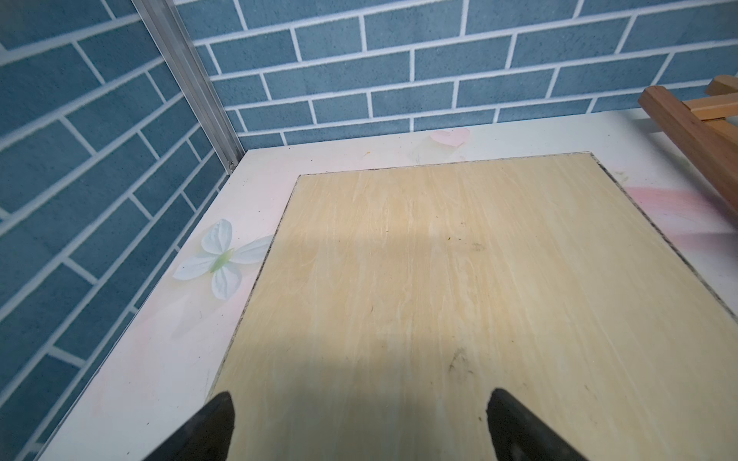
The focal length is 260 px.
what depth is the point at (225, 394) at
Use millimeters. 93 mm
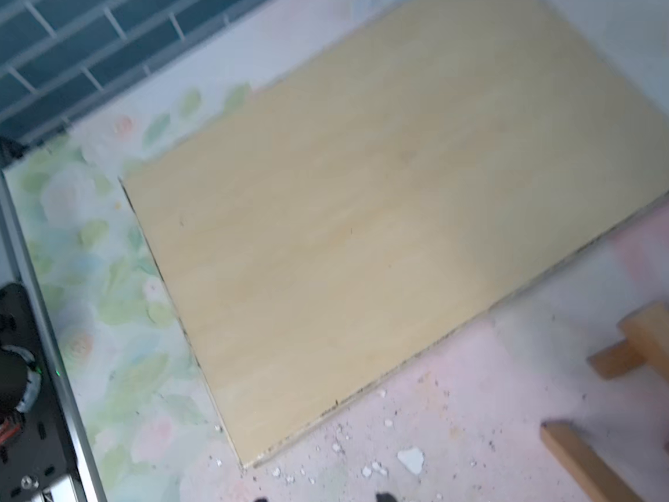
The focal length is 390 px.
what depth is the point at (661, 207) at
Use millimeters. 361 mm
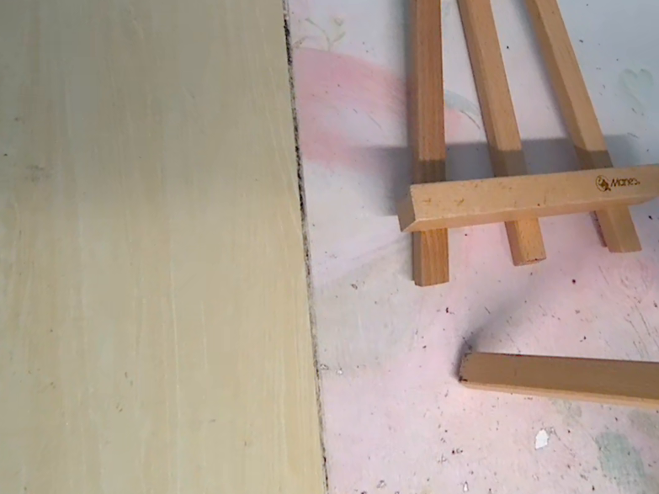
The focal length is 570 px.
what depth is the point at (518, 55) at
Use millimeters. 415 mm
